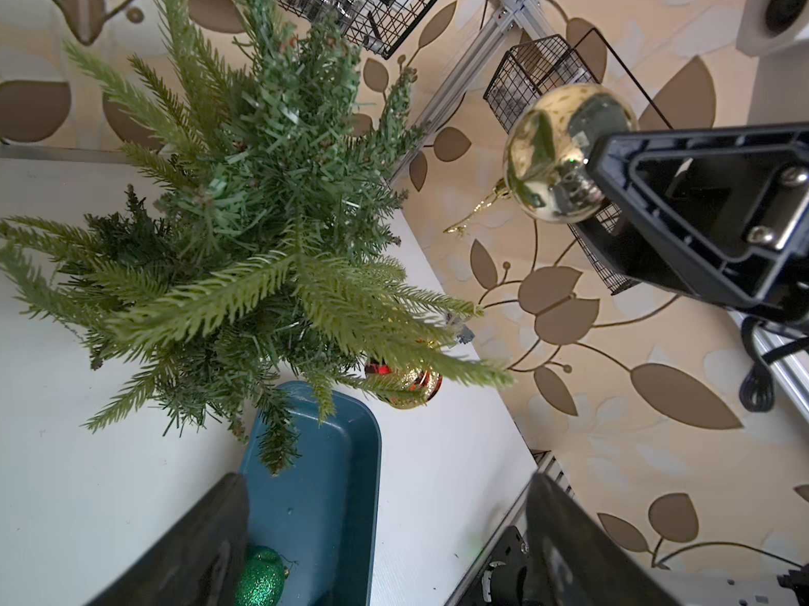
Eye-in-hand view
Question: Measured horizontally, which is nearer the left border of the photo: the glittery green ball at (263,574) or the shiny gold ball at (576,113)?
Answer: the glittery green ball

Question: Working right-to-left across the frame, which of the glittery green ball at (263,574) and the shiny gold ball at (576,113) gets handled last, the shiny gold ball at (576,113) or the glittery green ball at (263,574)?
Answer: the glittery green ball

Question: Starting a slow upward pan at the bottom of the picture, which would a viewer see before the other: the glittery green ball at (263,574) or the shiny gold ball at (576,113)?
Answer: the glittery green ball

